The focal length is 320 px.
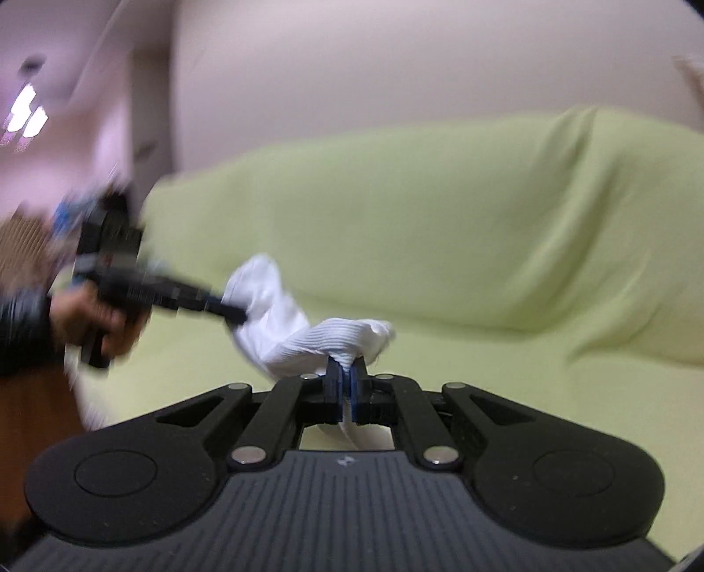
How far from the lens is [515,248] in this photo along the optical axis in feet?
1.960

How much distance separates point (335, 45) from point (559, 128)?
830mm

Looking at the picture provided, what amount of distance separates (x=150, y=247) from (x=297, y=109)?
1.076 metres

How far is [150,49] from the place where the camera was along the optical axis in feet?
6.521

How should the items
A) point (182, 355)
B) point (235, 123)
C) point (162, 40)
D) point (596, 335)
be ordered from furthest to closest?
1. point (162, 40)
2. point (235, 123)
3. point (182, 355)
4. point (596, 335)

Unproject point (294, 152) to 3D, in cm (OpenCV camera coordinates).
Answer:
(-14.1, -36.9, 88.1)

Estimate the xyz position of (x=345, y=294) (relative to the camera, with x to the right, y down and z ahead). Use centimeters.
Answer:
(0.4, 3.1, 88.5)

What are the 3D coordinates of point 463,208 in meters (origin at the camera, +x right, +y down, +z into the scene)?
(0.242, -0.151, 0.626)

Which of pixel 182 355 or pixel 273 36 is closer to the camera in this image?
pixel 182 355

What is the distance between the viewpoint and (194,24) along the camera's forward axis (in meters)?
1.328

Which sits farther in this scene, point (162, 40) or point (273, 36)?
point (162, 40)

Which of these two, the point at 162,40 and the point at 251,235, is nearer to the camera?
the point at 251,235

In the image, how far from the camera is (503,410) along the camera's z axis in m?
0.074

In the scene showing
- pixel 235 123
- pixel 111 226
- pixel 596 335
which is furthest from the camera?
pixel 235 123

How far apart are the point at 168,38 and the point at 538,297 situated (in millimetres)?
3102

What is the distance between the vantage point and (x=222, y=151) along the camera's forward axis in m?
1.457

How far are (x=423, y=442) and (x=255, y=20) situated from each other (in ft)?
5.352

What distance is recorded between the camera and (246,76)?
47.79 inches

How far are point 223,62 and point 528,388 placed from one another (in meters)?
1.737

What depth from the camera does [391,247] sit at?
2.456ft

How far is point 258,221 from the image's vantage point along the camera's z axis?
3.338 feet

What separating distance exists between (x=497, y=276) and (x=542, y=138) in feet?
0.994

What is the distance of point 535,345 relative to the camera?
622 mm
